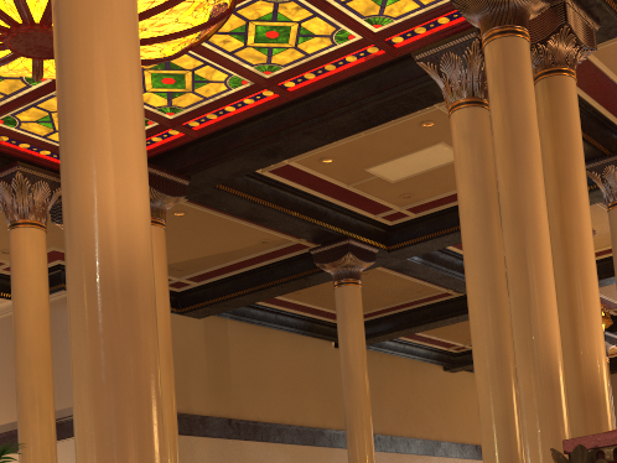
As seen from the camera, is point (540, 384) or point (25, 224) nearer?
point (540, 384)

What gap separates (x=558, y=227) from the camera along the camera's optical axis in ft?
28.5

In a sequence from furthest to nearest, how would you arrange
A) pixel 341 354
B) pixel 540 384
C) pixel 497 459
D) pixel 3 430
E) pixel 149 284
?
pixel 3 430, pixel 341 354, pixel 497 459, pixel 540 384, pixel 149 284

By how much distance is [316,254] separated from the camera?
14.6 meters

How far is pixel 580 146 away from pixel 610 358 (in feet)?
54.5

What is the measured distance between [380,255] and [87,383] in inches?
425

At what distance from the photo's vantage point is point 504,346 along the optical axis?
885cm

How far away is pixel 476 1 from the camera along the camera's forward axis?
8.55 m

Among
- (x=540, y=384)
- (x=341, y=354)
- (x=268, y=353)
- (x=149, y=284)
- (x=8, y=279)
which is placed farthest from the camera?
(x=268, y=353)

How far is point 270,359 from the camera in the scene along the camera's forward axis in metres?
18.7

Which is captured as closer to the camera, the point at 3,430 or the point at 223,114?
the point at 223,114

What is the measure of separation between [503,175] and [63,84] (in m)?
4.03

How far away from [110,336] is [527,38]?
16.4 feet

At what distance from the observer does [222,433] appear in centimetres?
1727

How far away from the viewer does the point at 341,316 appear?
562 inches

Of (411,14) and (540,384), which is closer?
(540,384)

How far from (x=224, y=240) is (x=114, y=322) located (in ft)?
34.7

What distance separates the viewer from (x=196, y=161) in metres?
12.1

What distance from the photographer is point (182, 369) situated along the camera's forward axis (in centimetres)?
1704

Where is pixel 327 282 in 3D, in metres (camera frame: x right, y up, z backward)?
(0.29, -0.80, -17.28)

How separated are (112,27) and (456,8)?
4.28 meters

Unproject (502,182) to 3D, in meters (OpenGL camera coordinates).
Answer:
(1.42, 0.37, -8.15)

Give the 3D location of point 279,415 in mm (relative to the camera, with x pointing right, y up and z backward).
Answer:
(-508, -3096, -18469)
